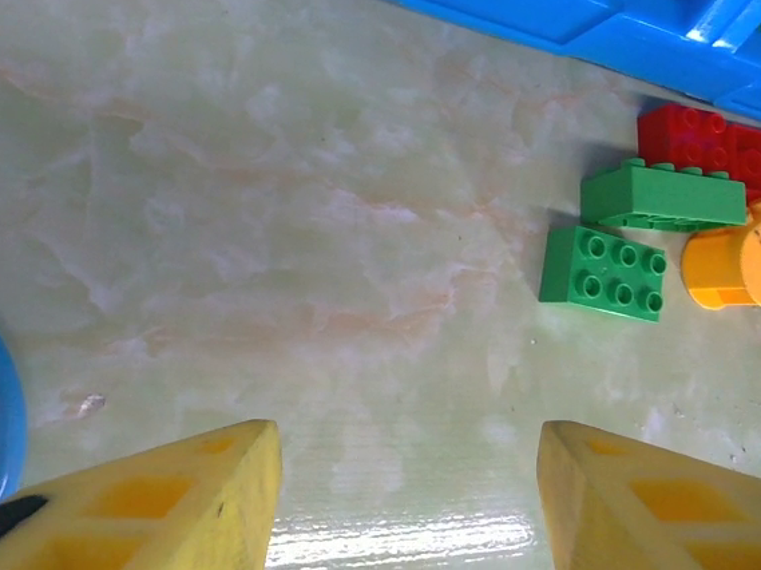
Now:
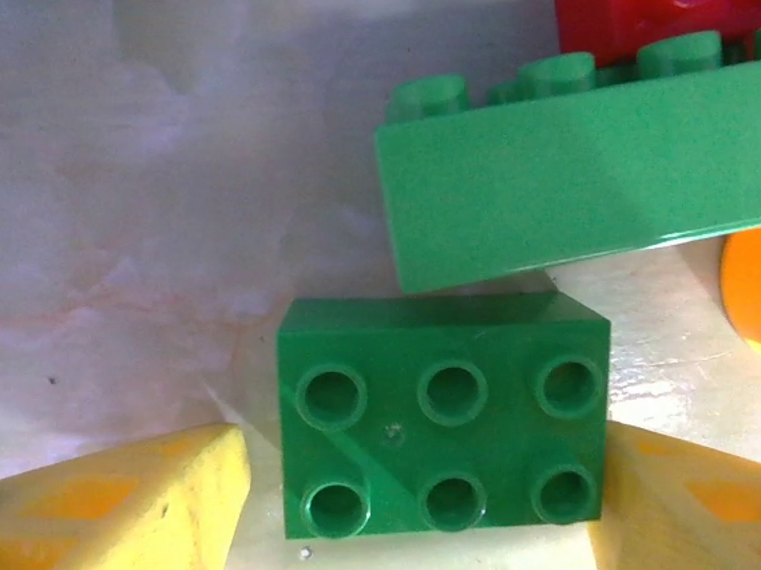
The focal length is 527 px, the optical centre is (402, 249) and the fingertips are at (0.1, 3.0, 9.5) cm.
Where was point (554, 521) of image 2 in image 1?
[652, 311]
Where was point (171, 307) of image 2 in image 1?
[507, 221]
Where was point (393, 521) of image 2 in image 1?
[607, 297]
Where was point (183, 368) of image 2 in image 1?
[506, 247]
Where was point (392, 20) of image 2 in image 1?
[592, 143]
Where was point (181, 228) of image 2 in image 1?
[517, 193]
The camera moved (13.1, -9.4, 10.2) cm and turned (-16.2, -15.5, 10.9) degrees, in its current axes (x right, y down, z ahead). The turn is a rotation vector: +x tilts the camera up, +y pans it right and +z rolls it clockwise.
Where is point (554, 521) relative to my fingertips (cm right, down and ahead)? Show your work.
Same point in image 1: (652, 311)
Lens distortion: small
Corrected for the turn = (652, 311) rotated by (16.2, 15.5, -10.9) degrees = (860, 83)
Parallax in y = 83 - 521 = -438 px
Pixels from centre = 83 - 249 = -166 px
Depth = (focal length * move down - pixels from centre * move ahead) / parallax = (527 * (-9.4) - (-166) * 10.2) / (-438) = (-4953.8 - (-1693.2)) / (-438) = -3260.6 / (-438) = 7.4 cm
Right of the camera = (x - centre x) * depth / focal length = (554 - 402) * 7.4 / 527 = 2.1 cm
Down from the camera = (y - centre y) * depth / focal length = (521 - 249) * 7.4 / 527 = 3.8 cm
Offset = (right, down, depth) - fingertips = (2.1, 3.8, 7.4) - (0.1, 3.0, 9.5) = (2.0, 0.8, -2.1) cm
Between the fingers? maybe
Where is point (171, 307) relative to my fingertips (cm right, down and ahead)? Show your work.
Same point in image 1: (507, 221)
Lens distortion: small
Corrected for the turn = (507, 221) rotated by (16.2, 15.5, -10.9) degrees = (656, 15)
Parallax in x = 656 - 171 = 485 px
Pixels from centre = 656 - 402 = 254 px
Depth = (focal length * move right - pixels from centre * move ahead) / parallax = (527 * 13.1 - 254 * 10.2) / 485 = (6903.7 - 2590.8) / 485 = 4312.9 / 485 = 8.9 cm
Right of the camera = (x - centre x) * depth / focal length = (171 - 402) * 8.9 / 527 = -3.9 cm
Down from the camera = (y - centre y) * depth / focal length = (307 - 249) * 8.9 / 527 = 1.0 cm
Offset = (right, down, depth) - fingertips = (-3.9, 1.0, 8.9) - (0.1, 3.0, 9.5) = (-4.0, -2.0, -0.6) cm
Between the fingers? no
